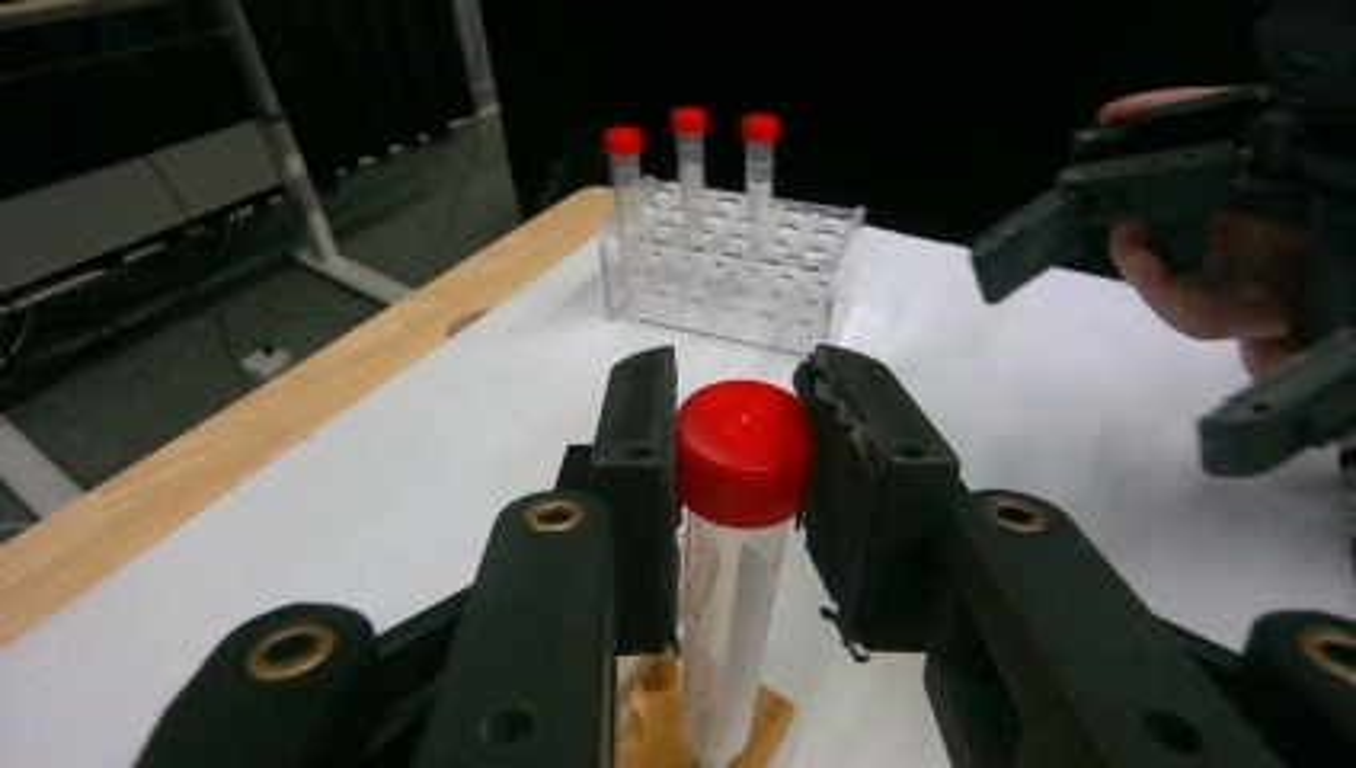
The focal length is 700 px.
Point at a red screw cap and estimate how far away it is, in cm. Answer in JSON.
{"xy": [746, 452], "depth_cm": 8.5}
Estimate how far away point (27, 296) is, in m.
1.681
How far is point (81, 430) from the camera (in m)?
1.345
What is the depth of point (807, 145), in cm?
105.2
